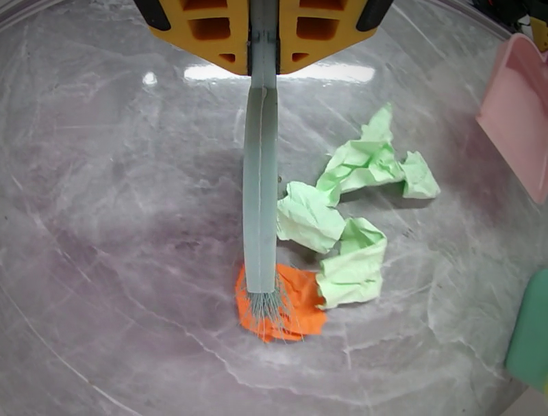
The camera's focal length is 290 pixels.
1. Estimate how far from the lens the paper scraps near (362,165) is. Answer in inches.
9 inches.
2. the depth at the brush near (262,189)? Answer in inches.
3 inches.
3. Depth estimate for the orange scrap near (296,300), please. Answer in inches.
8 inches.
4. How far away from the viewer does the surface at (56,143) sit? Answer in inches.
7 inches.
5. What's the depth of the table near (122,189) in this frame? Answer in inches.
8 inches.
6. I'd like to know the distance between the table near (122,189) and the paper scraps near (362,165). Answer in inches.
7 inches.
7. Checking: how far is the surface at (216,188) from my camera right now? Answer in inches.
8 inches.
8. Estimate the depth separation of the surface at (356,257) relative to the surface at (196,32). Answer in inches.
5 inches.
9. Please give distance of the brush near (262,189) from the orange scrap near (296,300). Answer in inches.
6 inches.
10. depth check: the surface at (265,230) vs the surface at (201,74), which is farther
The surface at (201,74).
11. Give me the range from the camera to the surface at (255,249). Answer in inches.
3 inches.
